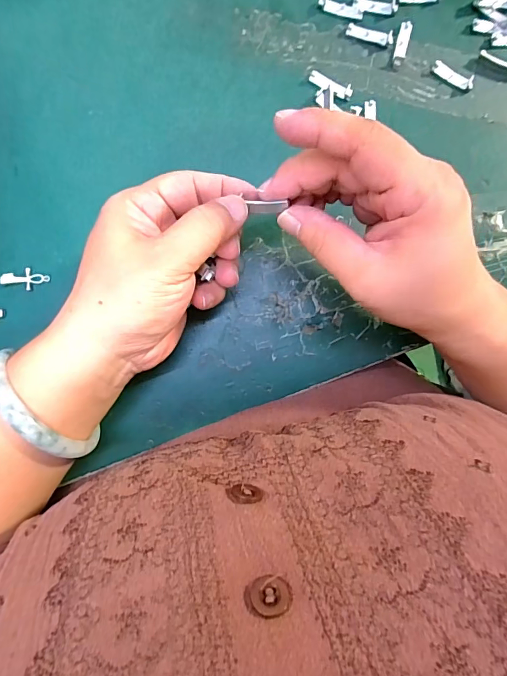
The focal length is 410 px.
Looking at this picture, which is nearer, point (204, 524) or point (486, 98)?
point (204, 524)

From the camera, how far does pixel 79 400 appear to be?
20.1cm

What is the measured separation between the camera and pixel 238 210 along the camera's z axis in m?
0.206

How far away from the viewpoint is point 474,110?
27.8 centimetres

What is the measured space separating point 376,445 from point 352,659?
0.256 ft

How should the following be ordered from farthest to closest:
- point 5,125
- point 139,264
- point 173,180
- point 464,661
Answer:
point 5,125
point 173,180
point 139,264
point 464,661

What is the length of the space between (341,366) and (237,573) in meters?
0.158

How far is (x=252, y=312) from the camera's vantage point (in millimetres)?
267

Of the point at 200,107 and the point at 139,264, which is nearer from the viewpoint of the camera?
the point at 139,264

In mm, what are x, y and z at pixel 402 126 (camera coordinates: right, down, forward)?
(98, -139, 273)

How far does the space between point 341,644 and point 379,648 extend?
0.011 metres

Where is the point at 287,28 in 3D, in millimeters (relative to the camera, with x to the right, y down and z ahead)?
(23, -203, 272)

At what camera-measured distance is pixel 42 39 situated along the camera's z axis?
26.2cm

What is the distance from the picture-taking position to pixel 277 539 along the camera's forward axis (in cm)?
14.6

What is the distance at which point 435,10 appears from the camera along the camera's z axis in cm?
27.7

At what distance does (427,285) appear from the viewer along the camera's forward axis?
185 millimetres

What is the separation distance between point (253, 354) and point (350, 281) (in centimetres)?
9.1

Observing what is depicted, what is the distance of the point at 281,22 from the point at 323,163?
0.496 feet

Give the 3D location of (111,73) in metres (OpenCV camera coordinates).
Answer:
(-0.091, -0.169, 0.265)

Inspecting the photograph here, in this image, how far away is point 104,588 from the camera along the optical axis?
136 mm

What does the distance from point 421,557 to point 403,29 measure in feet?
1.018

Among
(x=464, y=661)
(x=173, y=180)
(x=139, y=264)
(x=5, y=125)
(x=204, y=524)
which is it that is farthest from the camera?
(x=5, y=125)

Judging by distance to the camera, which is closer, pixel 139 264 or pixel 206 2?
pixel 139 264
